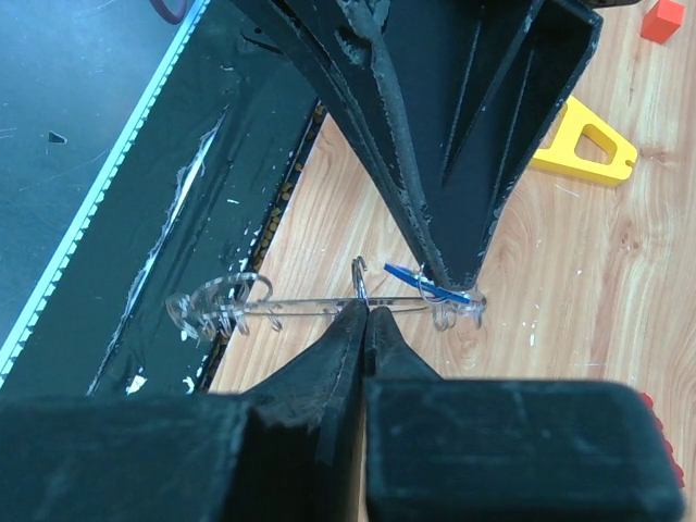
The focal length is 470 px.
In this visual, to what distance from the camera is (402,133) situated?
101mm

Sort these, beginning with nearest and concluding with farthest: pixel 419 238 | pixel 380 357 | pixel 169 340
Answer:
pixel 380 357
pixel 419 238
pixel 169 340

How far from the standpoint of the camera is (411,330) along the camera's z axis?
346mm

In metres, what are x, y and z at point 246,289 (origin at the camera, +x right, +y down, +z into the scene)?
(-0.074, 0.021, 0.349)

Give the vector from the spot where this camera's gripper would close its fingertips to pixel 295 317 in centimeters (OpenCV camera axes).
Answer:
(-4.4, 2.4, 19.5)

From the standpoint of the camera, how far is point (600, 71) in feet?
1.361

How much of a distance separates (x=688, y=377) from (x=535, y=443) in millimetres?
409

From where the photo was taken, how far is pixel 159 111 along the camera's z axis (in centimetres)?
38.2

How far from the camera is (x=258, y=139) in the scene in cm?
38.0

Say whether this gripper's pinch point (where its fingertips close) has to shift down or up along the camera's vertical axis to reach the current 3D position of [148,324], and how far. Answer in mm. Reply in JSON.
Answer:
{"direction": "down", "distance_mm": 28}

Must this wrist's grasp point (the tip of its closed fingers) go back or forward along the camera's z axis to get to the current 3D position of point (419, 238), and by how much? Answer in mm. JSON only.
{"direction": "back", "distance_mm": 23}

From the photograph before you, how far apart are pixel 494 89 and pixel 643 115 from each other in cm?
39.0

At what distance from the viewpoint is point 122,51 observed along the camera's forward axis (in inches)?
15.59

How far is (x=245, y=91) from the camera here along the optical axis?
0.390 meters

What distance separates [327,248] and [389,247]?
0.157 feet

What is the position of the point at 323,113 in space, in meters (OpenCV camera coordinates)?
(-0.020, -0.123, 0.391)

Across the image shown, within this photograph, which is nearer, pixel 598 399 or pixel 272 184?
pixel 598 399

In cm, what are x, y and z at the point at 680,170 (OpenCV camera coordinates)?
(29.7, -8.1, 39.0)

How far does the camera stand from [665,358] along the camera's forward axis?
34.5 cm

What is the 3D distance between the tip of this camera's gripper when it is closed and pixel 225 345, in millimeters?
217

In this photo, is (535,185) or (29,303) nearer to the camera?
(29,303)

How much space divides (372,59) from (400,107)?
0.041 feet

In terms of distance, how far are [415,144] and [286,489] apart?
81 millimetres

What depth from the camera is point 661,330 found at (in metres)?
0.351

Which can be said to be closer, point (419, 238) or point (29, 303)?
point (419, 238)

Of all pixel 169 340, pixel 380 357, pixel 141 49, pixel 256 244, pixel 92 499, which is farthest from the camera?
pixel 141 49

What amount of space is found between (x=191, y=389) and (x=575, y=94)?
40.4 centimetres
